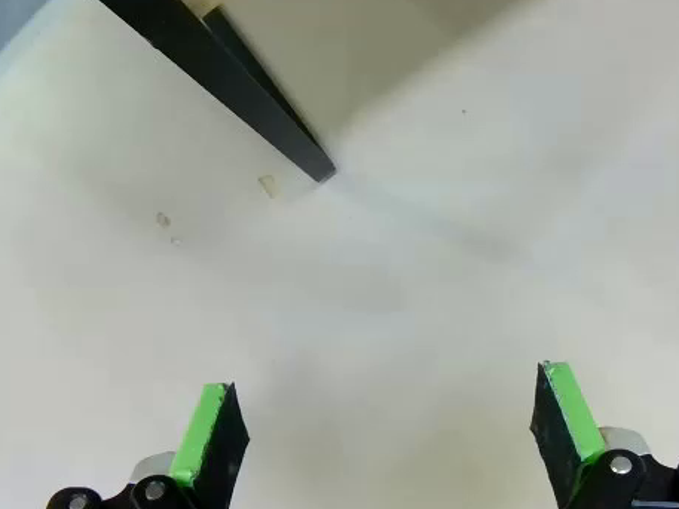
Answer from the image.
Tell me how much more distant the spot at pixel x=51, y=227 is than the spot at pixel x=508, y=316.
Options: 0.053 m | 0.031 m
Answer: 0.053 m
Camera-to-spot at pixel x=326, y=6 range?
Options: 0.481 m | 0.259 m
Answer: 0.259 m
Guess how far the spot at pixel x=462, y=20 is from the lens.
Options: 0.423 m | 0.244 m
Answer: 0.244 m
Depth to the spot at pixel x=507, y=39, please.
Options: 0.116 m | 0.490 m | 0.239 m | 1.004 m
Answer: 0.239 m
How far away from the viewer does the spot at pixel x=596, y=166 sit?
Options: 0.226 m | 0.160 m | 0.113 m | 0.080 m
Answer: 0.226 m
Tell me how far it is between the spot at pixel x=51, y=227 and the spot at pixel x=596, y=166.
Options: 0.185 m | 0.292 m | 0.117 m | 0.074 m
Answer: 0.292 m
Depth of the spot at pixel x=600, y=386 from the viewer?
Options: 0.396 m | 0.219 m
Answer: 0.219 m
